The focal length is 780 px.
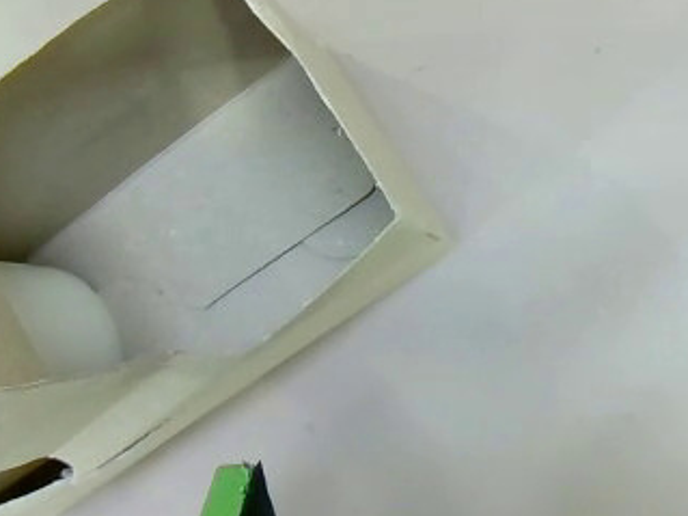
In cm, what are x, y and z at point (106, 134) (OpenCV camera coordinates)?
(-7.4, -3.8, 23.4)

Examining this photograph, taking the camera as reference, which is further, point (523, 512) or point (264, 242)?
point (264, 242)

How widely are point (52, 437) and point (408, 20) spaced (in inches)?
6.58

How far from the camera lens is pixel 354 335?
0.808 feet

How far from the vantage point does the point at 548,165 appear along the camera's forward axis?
0.234 m

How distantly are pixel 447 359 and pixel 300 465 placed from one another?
59 mm

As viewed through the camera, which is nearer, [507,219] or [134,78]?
[134,78]

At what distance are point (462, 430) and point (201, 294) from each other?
0.318ft

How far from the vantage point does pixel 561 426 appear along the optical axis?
8.94 inches

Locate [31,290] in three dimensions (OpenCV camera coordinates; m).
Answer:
(-0.098, 0.010, 0.232)

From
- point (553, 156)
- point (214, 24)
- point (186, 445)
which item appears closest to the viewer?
point (214, 24)

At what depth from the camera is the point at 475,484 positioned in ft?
0.763

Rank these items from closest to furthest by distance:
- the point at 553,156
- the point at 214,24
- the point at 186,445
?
the point at 214,24 → the point at 553,156 → the point at 186,445

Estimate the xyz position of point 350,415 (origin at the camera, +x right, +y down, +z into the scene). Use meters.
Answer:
(0.001, 0.050, 0.245)

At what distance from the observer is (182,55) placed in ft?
0.716

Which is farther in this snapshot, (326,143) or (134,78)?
(326,143)

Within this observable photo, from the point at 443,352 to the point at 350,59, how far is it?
0.328 feet

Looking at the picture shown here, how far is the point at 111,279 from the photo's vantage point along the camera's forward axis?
0.271m

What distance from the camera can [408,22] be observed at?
250mm

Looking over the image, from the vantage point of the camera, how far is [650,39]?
22.8 cm

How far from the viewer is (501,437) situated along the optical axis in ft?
0.760

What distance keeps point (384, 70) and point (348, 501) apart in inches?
5.49

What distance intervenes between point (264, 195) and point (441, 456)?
101 millimetres
